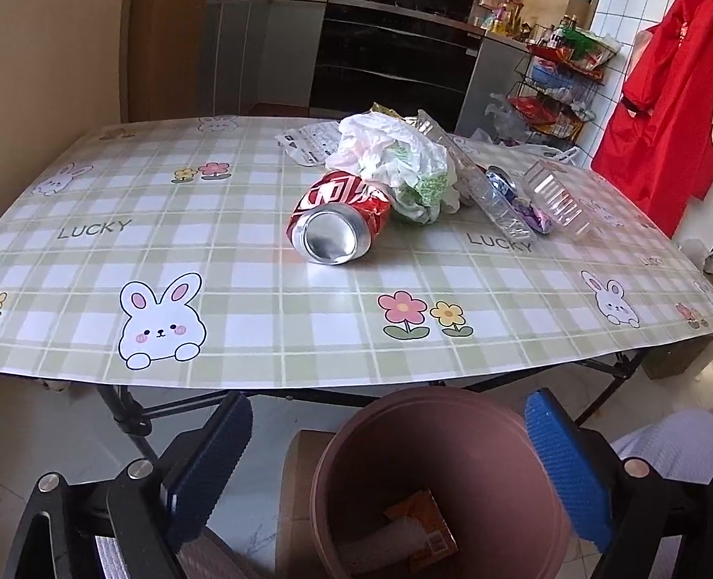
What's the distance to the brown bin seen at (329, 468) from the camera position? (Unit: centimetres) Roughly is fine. 30
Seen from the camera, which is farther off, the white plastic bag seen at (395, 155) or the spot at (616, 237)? spot at (616, 237)
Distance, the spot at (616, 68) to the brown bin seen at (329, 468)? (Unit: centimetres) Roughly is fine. 185
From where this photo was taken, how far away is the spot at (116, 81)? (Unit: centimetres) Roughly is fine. 59
